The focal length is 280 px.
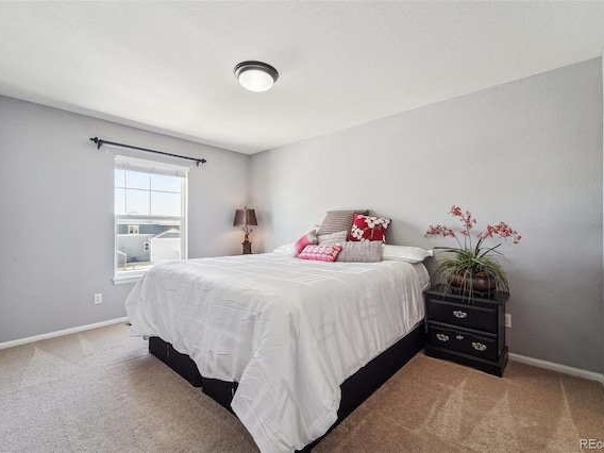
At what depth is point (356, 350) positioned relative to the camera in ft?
5.44

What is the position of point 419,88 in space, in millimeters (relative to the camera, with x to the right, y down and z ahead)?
(1081, -1264, 2572)

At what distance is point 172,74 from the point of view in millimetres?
2362

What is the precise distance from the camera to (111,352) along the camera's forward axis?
2595 millimetres

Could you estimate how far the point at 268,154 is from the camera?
15.2 feet

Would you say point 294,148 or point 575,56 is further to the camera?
point 294,148

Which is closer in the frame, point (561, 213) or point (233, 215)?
point (561, 213)

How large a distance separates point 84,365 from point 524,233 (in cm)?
382

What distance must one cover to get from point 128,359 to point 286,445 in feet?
6.16

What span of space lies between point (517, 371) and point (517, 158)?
174 cm

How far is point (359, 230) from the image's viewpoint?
3126 mm

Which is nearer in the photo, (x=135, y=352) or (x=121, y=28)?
(x=121, y=28)

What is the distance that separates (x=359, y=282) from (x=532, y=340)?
5.56 ft

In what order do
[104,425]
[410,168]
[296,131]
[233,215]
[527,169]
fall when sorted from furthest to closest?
[233,215] > [296,131] > [410,168] > [527,169] > [104,425]

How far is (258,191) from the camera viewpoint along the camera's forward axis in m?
4.81

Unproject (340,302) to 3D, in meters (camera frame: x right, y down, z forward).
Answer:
(0.23, 0.44, 1.64)

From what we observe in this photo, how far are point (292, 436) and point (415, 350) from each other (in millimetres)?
1630

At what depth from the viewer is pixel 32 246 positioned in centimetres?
291

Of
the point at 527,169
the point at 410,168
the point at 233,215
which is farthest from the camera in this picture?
the point at 233,215

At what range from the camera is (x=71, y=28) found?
5.99 feet

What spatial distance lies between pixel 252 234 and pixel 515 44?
404 cm

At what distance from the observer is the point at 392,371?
2.14 metres

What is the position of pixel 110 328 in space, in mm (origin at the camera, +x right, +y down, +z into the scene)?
(-2169, 1150, 3260)
